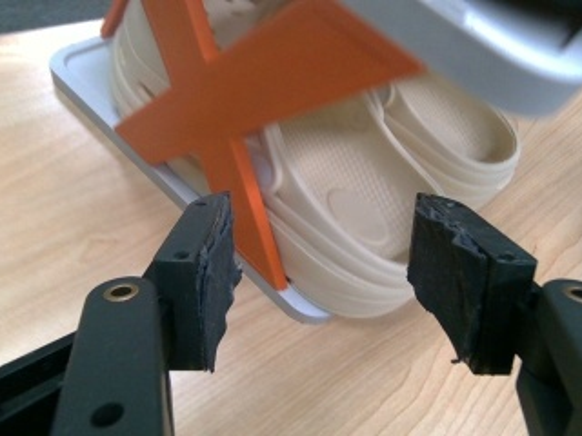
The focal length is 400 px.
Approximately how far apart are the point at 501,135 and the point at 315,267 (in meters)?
0.168

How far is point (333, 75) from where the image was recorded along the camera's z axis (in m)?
0.117

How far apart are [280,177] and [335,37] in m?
0.083

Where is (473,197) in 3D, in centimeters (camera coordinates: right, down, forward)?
(11.4, -1.3, 24.7)

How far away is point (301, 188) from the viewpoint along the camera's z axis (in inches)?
7.28

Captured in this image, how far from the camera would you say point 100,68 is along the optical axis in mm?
275

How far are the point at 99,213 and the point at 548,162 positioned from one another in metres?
0.377

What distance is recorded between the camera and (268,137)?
0.592 ft

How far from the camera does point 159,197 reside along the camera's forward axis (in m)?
0.240

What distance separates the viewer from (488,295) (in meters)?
0.075

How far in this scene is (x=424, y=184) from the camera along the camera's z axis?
218mm

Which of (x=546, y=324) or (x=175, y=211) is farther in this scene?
(x=175, y=211)

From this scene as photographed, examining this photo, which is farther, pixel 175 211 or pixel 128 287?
pixel 175 211

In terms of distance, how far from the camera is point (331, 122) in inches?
9.41

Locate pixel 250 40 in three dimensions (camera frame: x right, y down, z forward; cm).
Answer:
(-1.4, -6.0, 13.2)

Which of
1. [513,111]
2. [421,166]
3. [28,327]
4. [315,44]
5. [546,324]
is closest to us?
[546,324]

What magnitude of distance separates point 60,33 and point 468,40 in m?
0.313

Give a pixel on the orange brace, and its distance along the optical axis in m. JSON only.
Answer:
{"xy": [235, 109], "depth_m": 0.156}
